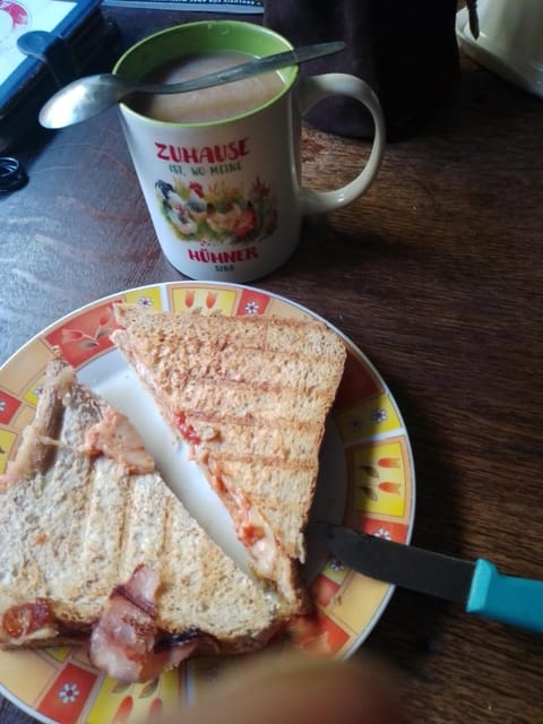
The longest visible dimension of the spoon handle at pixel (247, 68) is 0.099 metres.
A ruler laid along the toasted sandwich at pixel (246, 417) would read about 0.139 metres.
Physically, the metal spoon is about 0.138 metres in length.
